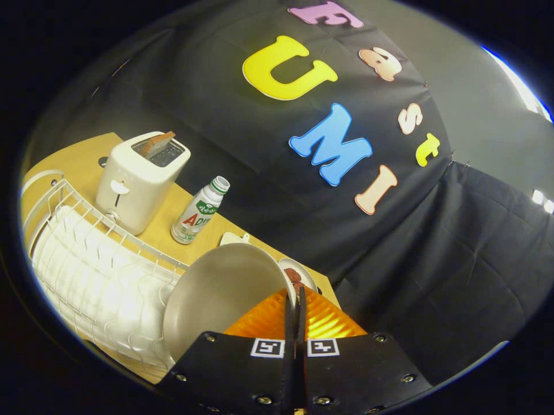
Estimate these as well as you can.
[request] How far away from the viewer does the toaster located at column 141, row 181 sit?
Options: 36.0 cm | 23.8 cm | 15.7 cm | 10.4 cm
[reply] 23.8 cm
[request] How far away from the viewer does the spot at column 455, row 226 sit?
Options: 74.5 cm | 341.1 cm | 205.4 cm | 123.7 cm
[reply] 74.5 cm
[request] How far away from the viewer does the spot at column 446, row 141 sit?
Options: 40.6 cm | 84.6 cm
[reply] 84.6 cm
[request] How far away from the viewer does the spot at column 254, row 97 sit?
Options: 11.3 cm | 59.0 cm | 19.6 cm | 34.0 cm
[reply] 59.0 cm
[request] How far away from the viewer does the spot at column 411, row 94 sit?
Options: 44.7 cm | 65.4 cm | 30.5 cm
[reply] 65.4 cm
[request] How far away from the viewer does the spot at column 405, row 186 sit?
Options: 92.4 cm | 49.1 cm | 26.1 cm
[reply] 92.4 cm
